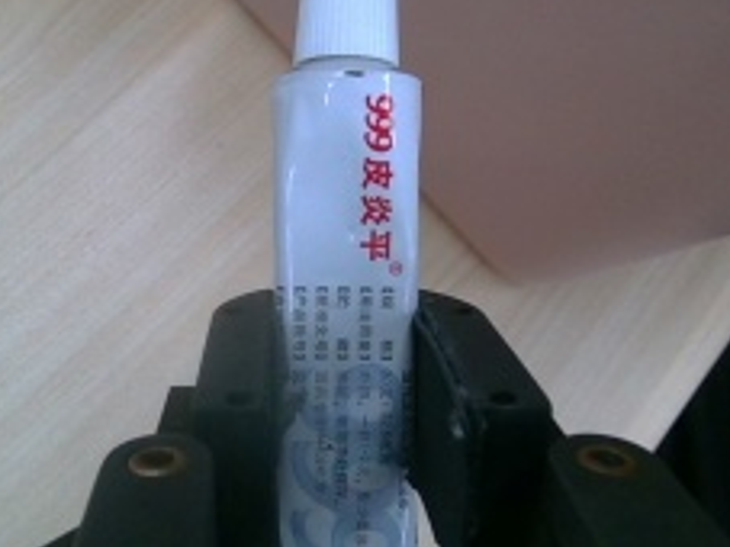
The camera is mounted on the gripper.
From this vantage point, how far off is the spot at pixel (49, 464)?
17.0 cm.

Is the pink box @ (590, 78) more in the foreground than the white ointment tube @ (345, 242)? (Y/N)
N.

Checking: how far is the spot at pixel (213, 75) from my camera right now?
20.5 cm.

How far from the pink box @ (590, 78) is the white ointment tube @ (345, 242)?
7.2 cm.

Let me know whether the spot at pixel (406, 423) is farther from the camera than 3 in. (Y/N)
Y.

